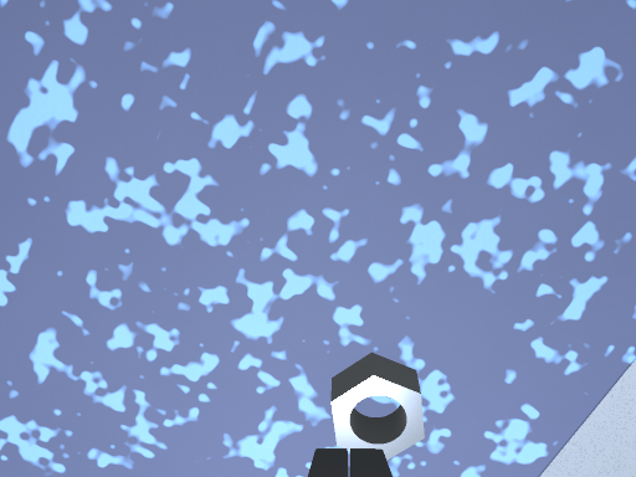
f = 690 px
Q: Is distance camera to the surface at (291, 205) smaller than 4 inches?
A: No.
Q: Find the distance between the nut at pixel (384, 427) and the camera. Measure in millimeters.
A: 206 millimeters.
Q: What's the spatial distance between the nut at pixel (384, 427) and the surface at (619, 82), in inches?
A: 4.6 inches.
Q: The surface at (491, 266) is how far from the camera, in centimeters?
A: 19.4 centimeters.
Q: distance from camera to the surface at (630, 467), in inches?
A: 38.5 inches.
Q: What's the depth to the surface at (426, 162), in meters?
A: 0.185 meters.
